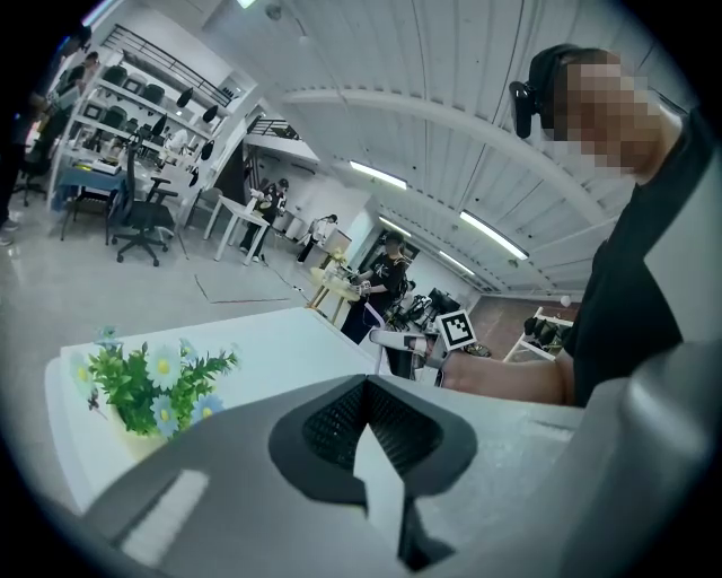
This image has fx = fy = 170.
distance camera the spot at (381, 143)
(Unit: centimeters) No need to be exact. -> Measured from the camera, the spot at (381, 143) is 231 cm away.
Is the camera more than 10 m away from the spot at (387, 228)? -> no
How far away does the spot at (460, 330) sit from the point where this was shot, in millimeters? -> In camera coordinates, the spot at (460, 330) has a depth of 290 mm.
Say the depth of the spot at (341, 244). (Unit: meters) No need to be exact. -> The estimated depth of the spot at (341, 244) from the camera is 4.16 m.
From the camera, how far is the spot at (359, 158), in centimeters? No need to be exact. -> The camera sees the spot at (359, 158) at a depth of 314 cm.
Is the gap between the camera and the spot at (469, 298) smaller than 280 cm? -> no
